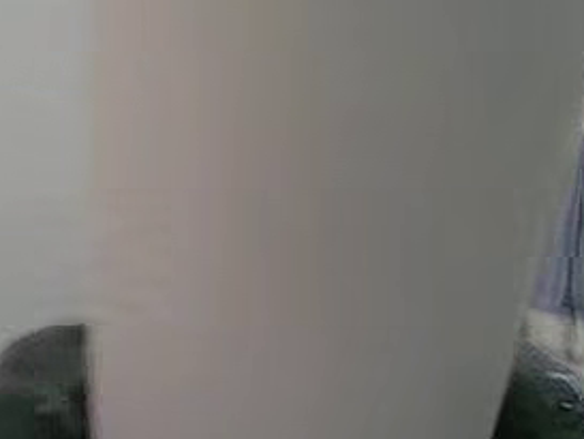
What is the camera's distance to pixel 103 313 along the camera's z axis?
6.3cm

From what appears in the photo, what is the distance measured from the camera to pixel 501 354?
0.214 feet

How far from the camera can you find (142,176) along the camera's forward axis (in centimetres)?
5.8

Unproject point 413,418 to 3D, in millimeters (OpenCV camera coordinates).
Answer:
(9, 14, 62)

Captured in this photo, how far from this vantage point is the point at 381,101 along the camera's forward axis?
56mm

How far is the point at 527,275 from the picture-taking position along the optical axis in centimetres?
6.4

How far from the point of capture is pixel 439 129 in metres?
0.057

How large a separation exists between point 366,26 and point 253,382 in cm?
2.4

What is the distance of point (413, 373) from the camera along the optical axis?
0.061 meters

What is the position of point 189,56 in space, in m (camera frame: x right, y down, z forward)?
(-0.007, -0.010, 0.055)

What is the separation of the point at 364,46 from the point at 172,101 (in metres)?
0.012

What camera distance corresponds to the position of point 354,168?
5.6 cm

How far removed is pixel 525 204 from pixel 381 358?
14 millimetres

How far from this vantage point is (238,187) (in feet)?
0.183

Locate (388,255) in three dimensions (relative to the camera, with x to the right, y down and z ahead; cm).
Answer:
(0.6, 0.2, 5.7)
